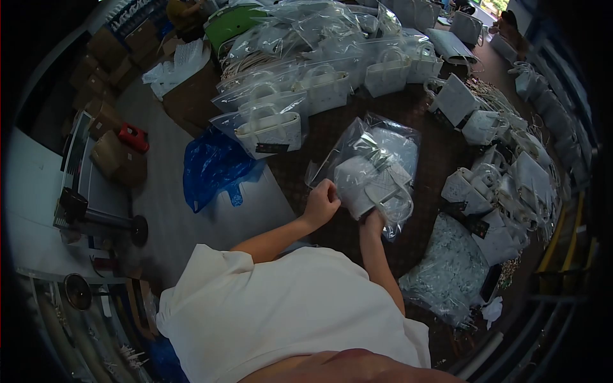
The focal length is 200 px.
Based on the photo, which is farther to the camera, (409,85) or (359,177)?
(409,85)

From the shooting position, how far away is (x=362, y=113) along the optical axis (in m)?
0.730

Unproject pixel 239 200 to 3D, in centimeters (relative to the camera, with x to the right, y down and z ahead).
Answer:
(-51.9, 6.1, 146.8)

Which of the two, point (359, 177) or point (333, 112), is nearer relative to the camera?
point (359, 177)

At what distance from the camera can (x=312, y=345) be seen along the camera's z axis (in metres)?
0.150

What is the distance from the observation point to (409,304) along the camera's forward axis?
50.8 centimetres

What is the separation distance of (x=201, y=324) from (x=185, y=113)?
4.726 feet

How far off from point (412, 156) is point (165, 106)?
1534 mm

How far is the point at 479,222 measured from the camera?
1.518ft

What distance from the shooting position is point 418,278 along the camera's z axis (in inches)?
19.33

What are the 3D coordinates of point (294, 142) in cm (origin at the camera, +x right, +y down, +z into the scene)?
(-3.9, -16.8, 64.6)

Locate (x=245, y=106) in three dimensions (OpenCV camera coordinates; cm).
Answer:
(-20.6, -29.0, 59.5)

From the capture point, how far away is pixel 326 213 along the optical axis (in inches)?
17.38

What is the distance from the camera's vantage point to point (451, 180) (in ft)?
1.691

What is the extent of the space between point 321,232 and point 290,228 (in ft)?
0.788

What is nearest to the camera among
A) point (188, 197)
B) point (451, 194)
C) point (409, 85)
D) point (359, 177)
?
point (359, 177)

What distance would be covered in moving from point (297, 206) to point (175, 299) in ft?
1.761

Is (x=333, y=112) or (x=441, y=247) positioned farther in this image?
(x=333, y=112)

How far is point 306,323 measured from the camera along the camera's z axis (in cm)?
17.2

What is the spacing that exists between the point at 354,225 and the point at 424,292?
0.330 m

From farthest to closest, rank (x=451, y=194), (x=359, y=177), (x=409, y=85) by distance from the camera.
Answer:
(x=409, y=85) → (x=451, y=194) → (x=359, y=177)

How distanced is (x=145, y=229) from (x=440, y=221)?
2.221 metres

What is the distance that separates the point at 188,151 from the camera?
138.3 cm
